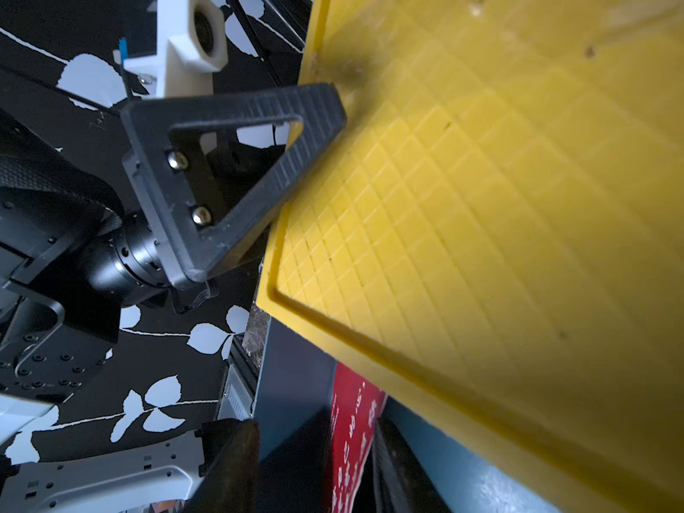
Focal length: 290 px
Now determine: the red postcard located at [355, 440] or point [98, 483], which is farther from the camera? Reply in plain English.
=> Of the red postcard located at [355, 440] and point [98, 483], the more remote from the camera is point [98, 483].
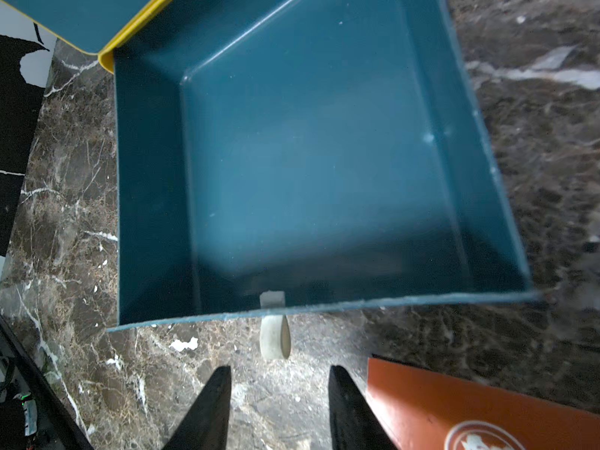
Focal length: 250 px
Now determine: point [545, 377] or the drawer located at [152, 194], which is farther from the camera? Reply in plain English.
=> Of point [545, 377] and the drawer located at [152, 194], the more remote from the camera is the drawer located at [152, 194].
